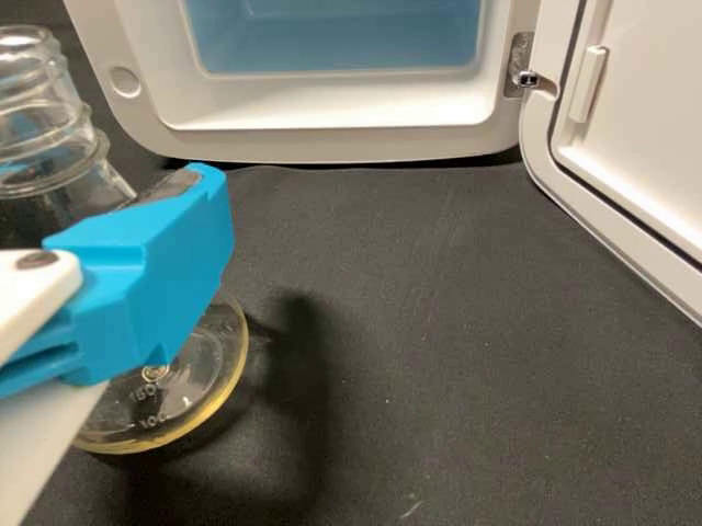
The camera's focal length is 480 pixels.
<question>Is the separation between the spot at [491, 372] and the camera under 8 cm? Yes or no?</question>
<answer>no</answer>
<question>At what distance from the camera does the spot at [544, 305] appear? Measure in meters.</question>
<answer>0.219 m</answer>
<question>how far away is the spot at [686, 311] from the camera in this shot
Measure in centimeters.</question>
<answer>20.6 cm</answer>
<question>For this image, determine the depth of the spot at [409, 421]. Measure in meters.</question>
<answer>0.183 m</answer>
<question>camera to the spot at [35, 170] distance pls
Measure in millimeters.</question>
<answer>121 mm</answer>
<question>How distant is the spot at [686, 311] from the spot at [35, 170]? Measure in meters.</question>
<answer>0.243 m</answer>
